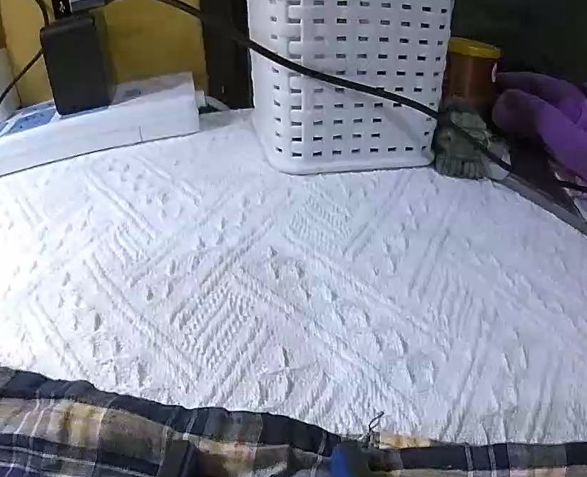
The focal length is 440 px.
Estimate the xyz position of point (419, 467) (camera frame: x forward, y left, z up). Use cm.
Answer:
(11.1, -3.8, -6.4)

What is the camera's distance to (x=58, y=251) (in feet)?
0.638

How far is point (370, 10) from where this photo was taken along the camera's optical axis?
0.619ft

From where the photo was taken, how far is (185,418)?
0.406 ft

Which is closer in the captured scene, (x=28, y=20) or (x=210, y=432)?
(x=210, y=432)

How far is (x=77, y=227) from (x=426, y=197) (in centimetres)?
18.3

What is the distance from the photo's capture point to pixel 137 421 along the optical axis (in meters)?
0.115

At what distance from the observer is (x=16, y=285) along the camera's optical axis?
0.176 metres

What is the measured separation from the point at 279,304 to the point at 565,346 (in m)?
0.121

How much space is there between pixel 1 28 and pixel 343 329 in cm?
32.0

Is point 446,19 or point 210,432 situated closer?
point 210,432

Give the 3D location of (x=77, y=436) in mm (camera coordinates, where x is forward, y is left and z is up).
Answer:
(106, 63, -55)

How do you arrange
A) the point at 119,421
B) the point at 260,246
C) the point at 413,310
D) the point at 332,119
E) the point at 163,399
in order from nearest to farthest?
the point at 119,421, the point at 163,399, the point at 413,310, the point at 260,246, the point at 332,119

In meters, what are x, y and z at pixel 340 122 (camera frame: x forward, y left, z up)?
(0.227, -0.025, 0.062)

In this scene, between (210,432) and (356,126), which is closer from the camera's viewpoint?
(210,432)

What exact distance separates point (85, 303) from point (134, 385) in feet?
0.164

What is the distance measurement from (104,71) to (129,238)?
13.4cm

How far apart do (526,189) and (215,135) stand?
0.197 meters

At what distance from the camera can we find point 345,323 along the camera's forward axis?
0.161 metres

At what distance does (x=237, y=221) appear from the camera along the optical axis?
0.689ft

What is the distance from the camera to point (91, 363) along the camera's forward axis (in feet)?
0.473

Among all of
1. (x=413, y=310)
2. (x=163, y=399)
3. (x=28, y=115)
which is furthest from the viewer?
(x=28, y=115)

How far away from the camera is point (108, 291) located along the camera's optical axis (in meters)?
0.173
